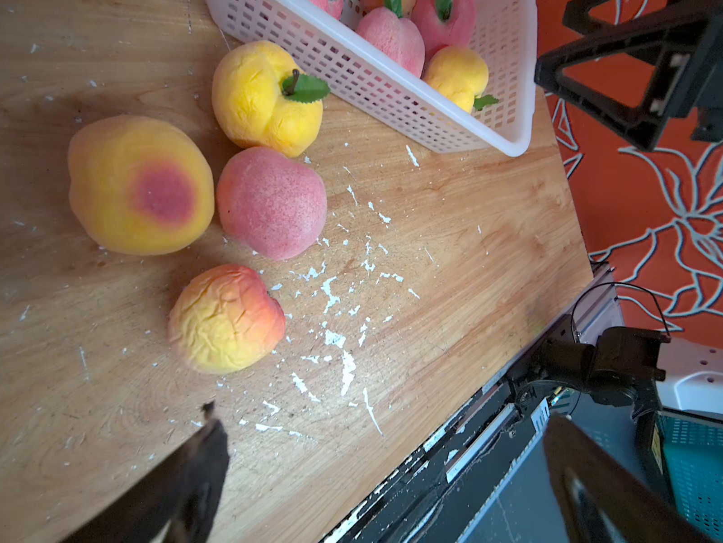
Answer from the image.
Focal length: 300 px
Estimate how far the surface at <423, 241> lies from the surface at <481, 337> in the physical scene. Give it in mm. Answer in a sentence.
The real-world distance between the surface at <481, 337> and the surface at <423, 241> is approximately 150mm.
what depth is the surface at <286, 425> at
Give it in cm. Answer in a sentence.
Relative to the camera, the surface at <286, 425> sits at a depth of 27.0cm.
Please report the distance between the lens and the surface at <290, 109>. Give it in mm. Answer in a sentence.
The camera is separated from the surface at <290, 109> by 224mm.
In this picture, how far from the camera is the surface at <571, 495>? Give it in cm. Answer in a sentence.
The surface at <571, 495> has a depth from the camera of 7.4cm.
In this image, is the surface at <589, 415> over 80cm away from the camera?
no
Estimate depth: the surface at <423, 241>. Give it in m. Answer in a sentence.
From the lens, the surface at <423, 241> is about 0.365m away.
